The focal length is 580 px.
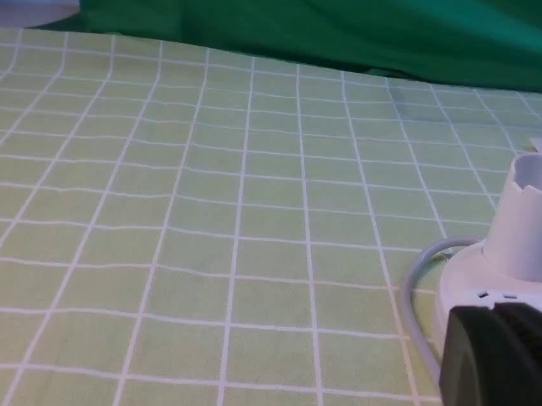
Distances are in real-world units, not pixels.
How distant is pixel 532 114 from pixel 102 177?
0.42m

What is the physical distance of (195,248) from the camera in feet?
1.25

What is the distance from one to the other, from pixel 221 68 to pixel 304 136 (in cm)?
17.3

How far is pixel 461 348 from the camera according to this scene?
0.11m

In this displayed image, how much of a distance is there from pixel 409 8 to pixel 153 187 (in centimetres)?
34.8

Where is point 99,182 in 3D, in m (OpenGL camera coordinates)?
(-0.130, 0.016, -0.440)

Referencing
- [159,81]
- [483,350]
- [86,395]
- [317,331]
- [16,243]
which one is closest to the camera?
[483,350]

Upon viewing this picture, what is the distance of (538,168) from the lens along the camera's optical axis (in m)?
0.32

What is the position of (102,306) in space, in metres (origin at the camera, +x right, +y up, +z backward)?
(-0.097, -0.060, -0.333)

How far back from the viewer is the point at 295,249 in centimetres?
38.6

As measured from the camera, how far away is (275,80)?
0.62 metres

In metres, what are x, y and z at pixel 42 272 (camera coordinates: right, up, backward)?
(-0.139, -0.043, -0.354)

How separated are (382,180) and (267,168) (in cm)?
9.3

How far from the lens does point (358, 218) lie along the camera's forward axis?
1.373ft

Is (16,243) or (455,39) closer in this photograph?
(16,243)

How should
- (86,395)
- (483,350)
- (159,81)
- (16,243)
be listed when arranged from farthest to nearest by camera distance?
(159,81)
(16,243)
(86,395)
(483,350)

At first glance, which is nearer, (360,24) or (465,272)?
(465,272)

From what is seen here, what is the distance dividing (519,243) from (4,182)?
355 mm

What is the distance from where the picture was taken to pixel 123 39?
2.183ft

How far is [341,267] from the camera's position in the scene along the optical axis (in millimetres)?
373

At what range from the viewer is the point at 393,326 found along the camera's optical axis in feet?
1.09

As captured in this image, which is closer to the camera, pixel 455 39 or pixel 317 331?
pixel 317 331

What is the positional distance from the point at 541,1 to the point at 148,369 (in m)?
0.54
